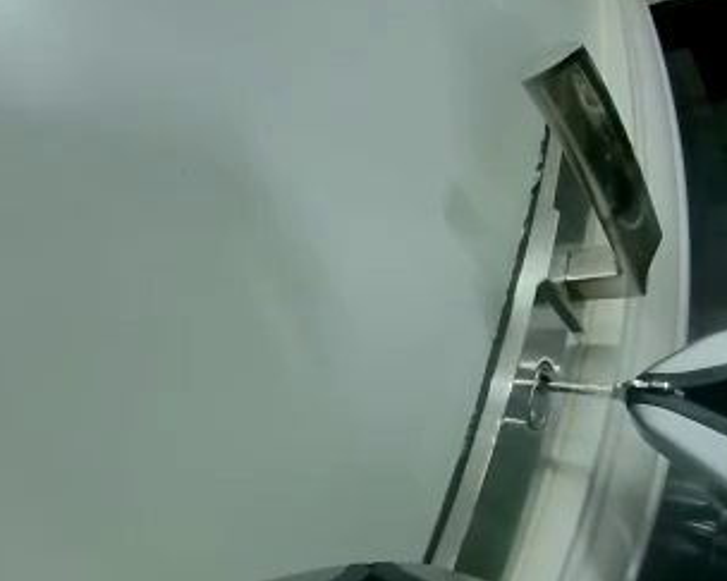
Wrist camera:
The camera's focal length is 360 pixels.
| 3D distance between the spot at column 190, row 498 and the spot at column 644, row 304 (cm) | 30.6 |
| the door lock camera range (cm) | 17.2 |
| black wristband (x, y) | can't see any black wristband |
